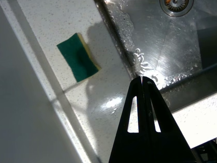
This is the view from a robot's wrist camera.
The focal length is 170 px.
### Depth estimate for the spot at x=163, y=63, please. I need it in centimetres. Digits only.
57.8

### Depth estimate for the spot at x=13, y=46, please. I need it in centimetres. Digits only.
39.6

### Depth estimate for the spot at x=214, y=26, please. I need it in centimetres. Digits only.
54.8

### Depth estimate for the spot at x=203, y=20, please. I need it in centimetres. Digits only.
55.2

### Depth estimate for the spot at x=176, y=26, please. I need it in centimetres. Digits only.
56.8

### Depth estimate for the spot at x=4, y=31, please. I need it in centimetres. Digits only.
39.2

